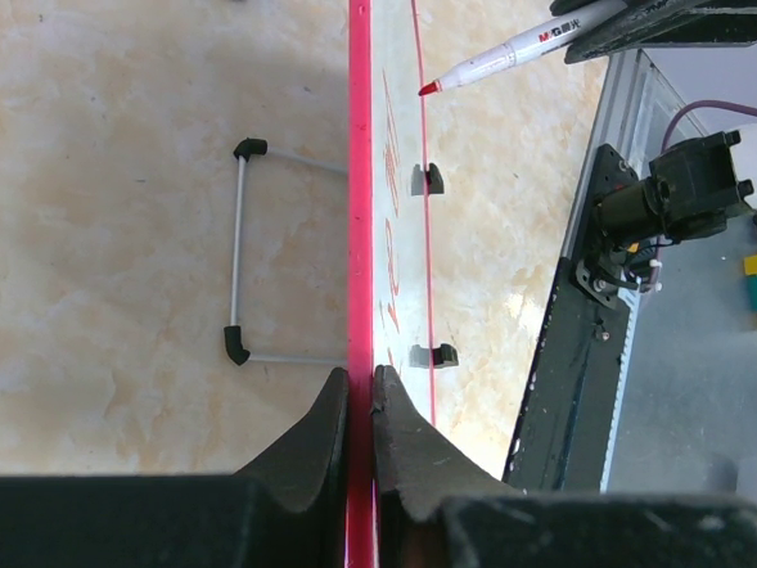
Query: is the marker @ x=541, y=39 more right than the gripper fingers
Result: Yes
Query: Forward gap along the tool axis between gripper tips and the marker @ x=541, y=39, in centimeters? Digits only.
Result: 11.7
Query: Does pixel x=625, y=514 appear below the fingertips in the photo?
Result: Yes
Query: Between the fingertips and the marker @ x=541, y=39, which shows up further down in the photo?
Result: The fingertips
